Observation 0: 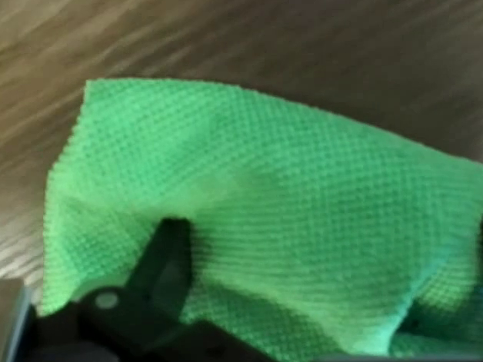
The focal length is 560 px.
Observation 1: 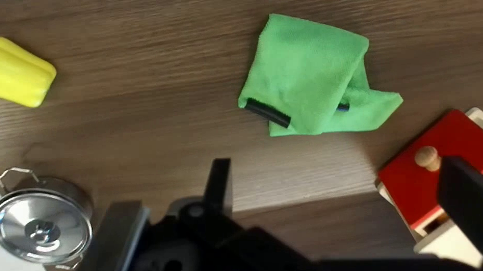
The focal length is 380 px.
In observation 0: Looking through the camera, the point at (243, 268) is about 14.6 cm away.
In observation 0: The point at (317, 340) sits 14.4 cm from the camera.
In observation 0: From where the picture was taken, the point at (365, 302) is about 13.9 cm away.
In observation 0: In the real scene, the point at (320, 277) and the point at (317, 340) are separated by 1.7 cm, point to point.
